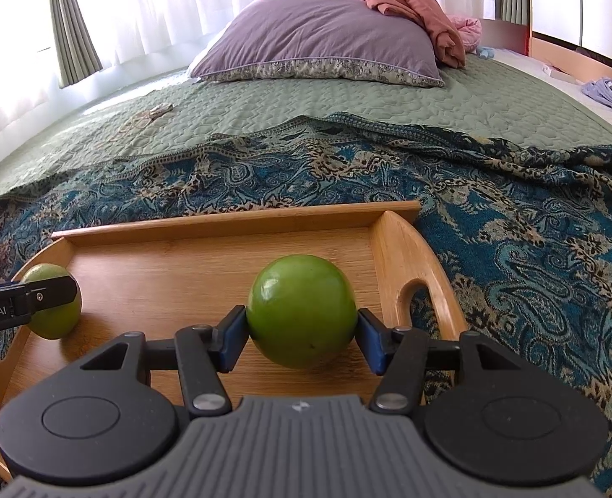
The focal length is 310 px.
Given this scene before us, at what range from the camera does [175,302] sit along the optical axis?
20.7 centimetres

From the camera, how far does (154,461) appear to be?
40 millimetres

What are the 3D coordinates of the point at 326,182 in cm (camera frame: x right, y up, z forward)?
(2.1, 6.7, 30.8)

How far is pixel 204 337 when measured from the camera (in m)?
0.095

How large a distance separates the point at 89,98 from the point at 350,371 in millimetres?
1932

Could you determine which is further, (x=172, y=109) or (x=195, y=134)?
(x=172, y=109)

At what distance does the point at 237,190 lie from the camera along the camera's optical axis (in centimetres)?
31.7

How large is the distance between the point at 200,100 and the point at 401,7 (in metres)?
0.563

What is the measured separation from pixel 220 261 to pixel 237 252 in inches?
0.60

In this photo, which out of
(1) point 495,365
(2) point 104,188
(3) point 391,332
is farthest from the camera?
(2) point 104,188

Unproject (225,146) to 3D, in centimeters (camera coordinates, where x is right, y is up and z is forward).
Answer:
(-10.3, 13.0, 37.4)

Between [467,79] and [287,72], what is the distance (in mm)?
442

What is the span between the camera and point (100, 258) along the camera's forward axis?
251mm

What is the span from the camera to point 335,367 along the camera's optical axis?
0.537 ft

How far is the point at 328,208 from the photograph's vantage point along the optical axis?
24.0 centimetres

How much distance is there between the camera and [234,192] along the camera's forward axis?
31.5cm

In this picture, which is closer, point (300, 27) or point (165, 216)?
point (165, 216)

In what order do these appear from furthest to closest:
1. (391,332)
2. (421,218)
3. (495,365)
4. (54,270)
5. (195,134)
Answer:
1. (195,134)
2. (421,218)
3. (54,270)
4. (391,332)
5. (495,365)

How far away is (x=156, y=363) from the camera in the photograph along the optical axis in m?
0.084

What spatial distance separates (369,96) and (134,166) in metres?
0.430

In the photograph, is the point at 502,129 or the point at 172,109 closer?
the point at 502,129

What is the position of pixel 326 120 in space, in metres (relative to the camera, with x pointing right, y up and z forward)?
(0.027, 0.164, 0.376)

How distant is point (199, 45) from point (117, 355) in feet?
5.210
